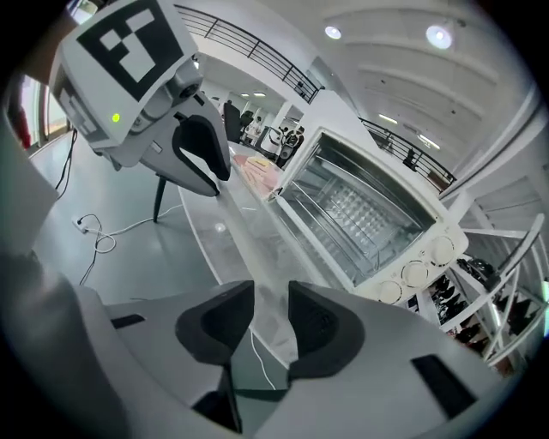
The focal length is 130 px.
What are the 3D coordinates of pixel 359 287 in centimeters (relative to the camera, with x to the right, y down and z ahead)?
(18.5, 15.0, 22.7)

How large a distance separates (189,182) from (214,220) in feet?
0.401

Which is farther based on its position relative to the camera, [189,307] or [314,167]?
[314,167]

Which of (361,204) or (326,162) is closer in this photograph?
(326,162)

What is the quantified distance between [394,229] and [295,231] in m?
0.341

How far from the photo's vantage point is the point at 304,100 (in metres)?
3.952

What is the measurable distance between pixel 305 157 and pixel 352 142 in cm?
12.3

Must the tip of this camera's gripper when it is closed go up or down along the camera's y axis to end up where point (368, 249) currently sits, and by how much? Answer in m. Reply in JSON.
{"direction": "down", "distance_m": 0.060}

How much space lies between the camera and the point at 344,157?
30.0 cm

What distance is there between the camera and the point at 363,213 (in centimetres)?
41.6

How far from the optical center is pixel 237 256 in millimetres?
197

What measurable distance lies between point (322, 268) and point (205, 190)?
0.293 m

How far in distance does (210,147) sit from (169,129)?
0.062m

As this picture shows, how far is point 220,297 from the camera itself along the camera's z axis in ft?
0.218

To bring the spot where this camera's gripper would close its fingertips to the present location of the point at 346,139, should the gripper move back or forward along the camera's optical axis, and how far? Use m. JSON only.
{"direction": "forward", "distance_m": 0.130}

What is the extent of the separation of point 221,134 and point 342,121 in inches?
186.34

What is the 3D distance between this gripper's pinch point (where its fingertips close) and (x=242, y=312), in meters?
0.034

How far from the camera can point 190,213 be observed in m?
0.209

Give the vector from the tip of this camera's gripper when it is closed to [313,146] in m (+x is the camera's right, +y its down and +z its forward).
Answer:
(0.111, -0.238, 0.196)

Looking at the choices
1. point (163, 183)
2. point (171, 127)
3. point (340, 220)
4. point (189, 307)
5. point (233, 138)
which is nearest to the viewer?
point (189, 307)

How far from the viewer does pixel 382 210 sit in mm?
370

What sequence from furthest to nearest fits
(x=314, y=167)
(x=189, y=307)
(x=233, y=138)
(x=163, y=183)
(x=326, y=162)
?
(x=233, y=138) → (x=163, y=183) → (x=314, y=167) → (x=326, y=162) → (x=189, y=307)

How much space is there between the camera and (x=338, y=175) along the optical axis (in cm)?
29.9

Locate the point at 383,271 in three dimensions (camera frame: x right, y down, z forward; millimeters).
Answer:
(215, 105, 196)

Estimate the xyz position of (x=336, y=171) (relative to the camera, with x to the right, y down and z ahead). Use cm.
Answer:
(15.8, -11.6, 29.5)

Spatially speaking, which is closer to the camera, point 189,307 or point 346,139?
point 189,307

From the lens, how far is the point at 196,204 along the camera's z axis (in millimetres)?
232
